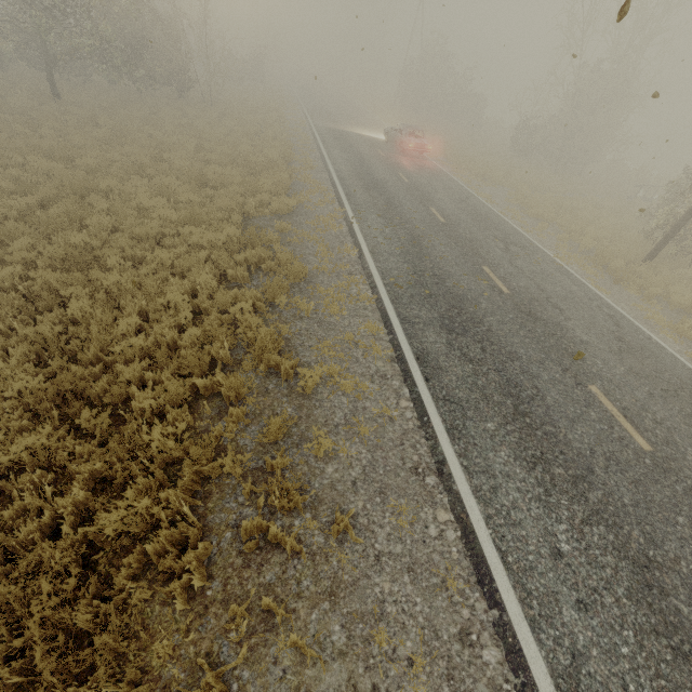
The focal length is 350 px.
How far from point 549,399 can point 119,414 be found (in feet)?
24.8

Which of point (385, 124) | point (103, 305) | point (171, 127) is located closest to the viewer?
point (103, 305)

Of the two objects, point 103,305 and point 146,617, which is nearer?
point 146,617

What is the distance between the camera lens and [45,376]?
579cm

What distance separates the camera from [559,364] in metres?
7.46

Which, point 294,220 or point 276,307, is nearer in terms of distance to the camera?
point 276,307

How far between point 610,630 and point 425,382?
13.0 feet

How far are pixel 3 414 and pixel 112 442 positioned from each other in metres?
1.66

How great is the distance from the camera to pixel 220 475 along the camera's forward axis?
191 inches

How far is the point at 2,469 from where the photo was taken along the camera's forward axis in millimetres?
4203

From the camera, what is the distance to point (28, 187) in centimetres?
991

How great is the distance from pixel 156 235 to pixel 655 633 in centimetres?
1240

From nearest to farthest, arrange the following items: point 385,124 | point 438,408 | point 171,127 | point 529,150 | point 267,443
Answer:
point 267,443, point 438,408, point 171,127, point 529,150, point 385,124

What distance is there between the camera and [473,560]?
4.40 meters

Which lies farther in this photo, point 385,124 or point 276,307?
point 385,124

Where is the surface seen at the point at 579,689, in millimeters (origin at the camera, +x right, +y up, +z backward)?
(2365, -3484, -3512)

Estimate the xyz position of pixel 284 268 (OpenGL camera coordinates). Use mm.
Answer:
(-1527, 1932, -8648)

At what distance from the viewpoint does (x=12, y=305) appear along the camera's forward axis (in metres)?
6.47

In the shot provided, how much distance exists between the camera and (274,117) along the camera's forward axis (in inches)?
912

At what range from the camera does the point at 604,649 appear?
377cm

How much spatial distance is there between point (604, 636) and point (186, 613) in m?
4.61

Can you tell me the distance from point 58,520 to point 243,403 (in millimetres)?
2629

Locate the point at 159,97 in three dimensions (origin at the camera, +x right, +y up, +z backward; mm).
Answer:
(-13098, 17425, -24297)
